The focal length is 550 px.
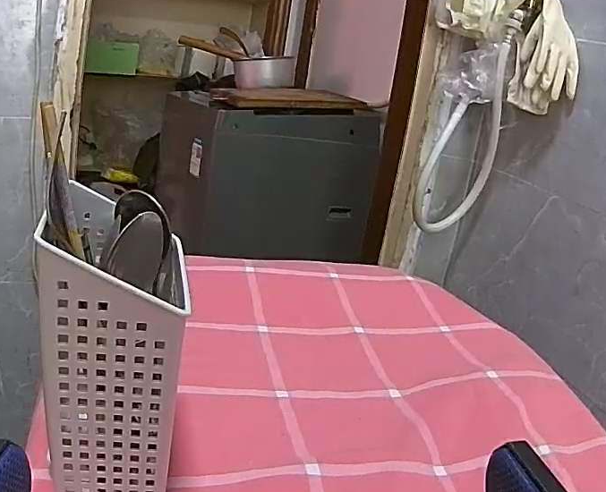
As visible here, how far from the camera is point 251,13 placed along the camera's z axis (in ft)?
7.250

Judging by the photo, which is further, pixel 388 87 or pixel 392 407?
pixel 388 87

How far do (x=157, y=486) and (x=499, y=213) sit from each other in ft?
3.146

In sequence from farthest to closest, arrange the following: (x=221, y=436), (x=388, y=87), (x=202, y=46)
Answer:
(x=202, y=46) → (x=388, y=87) → (x=221, y=436)

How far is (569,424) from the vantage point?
1.455 ft

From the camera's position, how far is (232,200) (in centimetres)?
140.5

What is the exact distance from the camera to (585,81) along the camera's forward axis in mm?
873

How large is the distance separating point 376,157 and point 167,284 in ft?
4.269

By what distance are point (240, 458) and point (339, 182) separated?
1221 mm

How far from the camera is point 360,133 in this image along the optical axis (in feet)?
4.926

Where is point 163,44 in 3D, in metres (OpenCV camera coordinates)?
(-0.545, -0.818, 2.061)

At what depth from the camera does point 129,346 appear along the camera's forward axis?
10.08 inches

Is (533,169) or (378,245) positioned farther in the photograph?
(378,245)

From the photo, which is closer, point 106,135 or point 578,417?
point 578,417

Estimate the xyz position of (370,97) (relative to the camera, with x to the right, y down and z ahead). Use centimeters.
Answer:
(20.8, -45.3, 163.7)

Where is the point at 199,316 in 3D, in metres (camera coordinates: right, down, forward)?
(-0.103, 0.070, 0.538)

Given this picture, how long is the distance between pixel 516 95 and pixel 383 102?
645mm

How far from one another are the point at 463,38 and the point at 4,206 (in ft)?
2.999

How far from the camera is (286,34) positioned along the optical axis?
2124 millimetres

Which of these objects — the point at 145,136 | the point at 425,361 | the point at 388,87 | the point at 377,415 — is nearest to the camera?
the point at 377,415

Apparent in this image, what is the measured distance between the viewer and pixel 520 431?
16.66 inches

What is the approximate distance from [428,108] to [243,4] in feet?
4.589

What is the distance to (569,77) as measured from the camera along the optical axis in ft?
2.876
